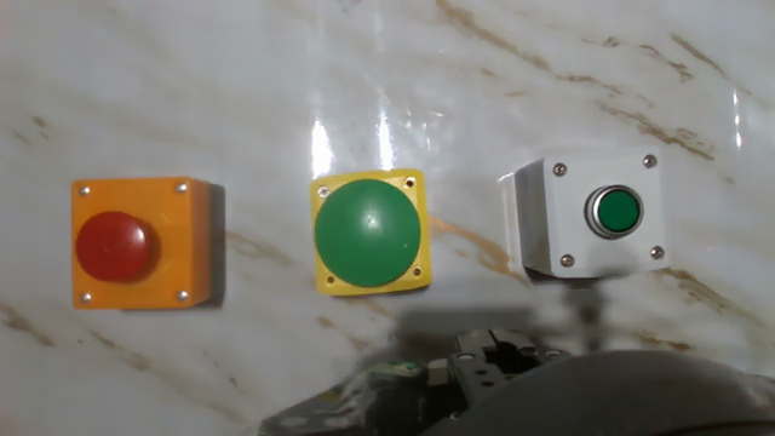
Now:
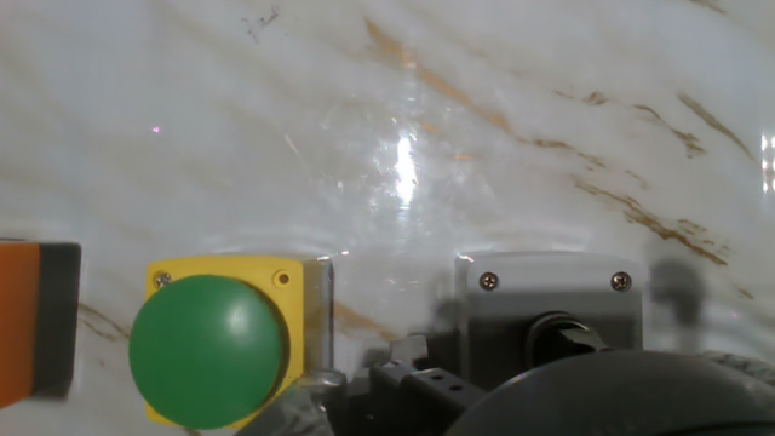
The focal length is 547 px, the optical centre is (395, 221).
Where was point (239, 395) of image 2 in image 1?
[395, 261]
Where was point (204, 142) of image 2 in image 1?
[313, 98]
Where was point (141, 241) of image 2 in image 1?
[271, 179]
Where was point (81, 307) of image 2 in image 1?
[228, 234]
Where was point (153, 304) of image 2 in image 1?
[328, 203]
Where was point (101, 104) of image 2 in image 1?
[228, 74]
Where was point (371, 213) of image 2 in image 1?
[447, 143]
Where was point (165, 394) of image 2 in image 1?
[343, 265]
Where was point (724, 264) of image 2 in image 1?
[713, 159]
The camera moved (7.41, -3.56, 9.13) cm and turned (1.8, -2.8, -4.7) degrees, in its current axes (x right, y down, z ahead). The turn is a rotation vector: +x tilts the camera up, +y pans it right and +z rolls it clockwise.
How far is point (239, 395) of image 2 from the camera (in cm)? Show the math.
Match in image 1: (395, 261)
Lens distortion: small
With the camera's turn undone = (395, 261) rotated by (-1.8, 2.8, 4.7) degrees = (418, 279)
Disparity in x = 418 - 239 = 179 px
Pixels from centre = 418 - 395 = 23 px
Depth = (focal length · move right - pixels from centre · move ahead) / disparity = (547 · 7.41 - 23 · 9.13) / 179 = (4053.27 - 209.99) / 179 = 3843.28 / 179 = 21.5 cm
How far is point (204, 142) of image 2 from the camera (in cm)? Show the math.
Match in image 1: (313, 98)
Lens distortion: small
With the camera's turn undone = (313, 98) rotated by (-1.8, 2.8, 4.7) degrees = (350, 111)
Disparity in x = 350 - 204 = 146 px
Pixels from centre = 350 - 395 = -45 px
Depth = (focal length · move right - pixels from centre · move ahead) / disparity = (547 · 7.41 - (-45) · 9.13) / 146 = (4053.27 - (-410.85)) / 146 = 4464.12 / 146 = 30.6 cm
